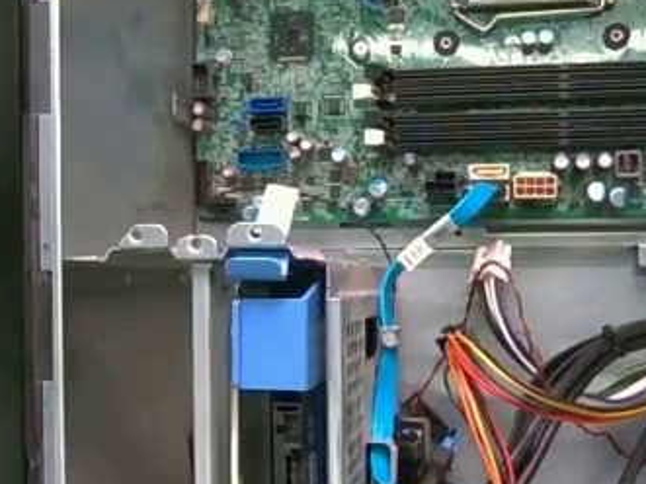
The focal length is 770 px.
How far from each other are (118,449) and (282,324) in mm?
118

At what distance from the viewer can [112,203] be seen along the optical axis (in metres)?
0.32

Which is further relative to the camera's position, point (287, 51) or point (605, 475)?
point (287, 51)

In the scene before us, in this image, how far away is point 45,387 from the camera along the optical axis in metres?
0.23

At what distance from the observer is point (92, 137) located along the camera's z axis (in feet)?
1.00

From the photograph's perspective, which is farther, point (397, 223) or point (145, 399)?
point (397, 223)

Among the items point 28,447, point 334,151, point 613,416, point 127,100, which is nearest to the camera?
point 28,447

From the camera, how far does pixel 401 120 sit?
357mm

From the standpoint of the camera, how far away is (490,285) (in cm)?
34.0

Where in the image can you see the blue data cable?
[387, 387]

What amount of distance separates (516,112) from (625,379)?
5.06 inches

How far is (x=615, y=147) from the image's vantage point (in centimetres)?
33.6

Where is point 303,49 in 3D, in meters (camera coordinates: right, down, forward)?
(-0.009, -0.090, 0.374)

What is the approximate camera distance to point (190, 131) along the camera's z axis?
388 millimetres

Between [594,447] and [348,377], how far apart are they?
0.17m

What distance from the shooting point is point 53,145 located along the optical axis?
0.758 feet

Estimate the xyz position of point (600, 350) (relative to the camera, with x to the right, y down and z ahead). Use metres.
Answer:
(0.110, 0.043, 0.296)

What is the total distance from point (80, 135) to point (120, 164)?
0.092 feet
